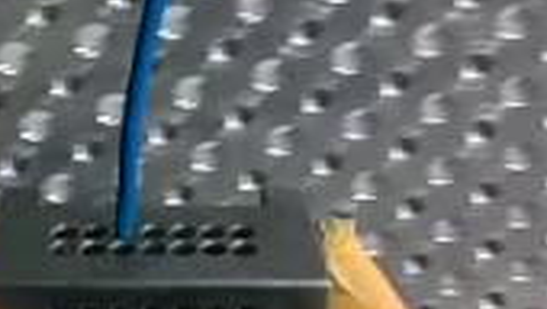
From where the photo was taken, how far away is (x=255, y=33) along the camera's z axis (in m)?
0.23

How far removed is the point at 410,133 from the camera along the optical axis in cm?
25.7

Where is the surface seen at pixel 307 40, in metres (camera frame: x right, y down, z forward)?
(0.008, -0.028, 0.238)

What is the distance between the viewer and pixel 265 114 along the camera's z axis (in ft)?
0.81

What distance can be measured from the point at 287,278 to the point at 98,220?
0.03 metres

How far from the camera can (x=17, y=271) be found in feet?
0.37

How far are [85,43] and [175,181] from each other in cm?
4.7

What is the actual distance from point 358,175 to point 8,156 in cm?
9.2

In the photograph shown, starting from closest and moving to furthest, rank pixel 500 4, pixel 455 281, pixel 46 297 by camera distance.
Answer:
pixel 46 297 < pixel 500 4 < pixel 455 281

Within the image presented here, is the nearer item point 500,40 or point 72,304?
point 72,304

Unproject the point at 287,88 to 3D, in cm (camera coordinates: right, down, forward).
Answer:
(0.4, -1.7, 24.4)

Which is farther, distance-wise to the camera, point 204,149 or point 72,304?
point 204,149

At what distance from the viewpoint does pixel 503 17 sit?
0.24m

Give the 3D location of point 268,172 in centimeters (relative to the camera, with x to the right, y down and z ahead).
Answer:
(-0.1, 0.5, 25.7)

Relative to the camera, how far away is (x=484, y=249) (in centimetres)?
28.7

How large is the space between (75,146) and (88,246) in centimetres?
12.8

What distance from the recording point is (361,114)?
0.830ft

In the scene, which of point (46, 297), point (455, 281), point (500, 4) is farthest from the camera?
point (455, 281)

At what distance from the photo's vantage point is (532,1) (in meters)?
0.24

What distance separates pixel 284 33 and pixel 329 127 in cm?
3.0

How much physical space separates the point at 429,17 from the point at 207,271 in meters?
0.14

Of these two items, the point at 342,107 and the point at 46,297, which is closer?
the point at 46,297

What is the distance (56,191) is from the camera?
0.822 feet
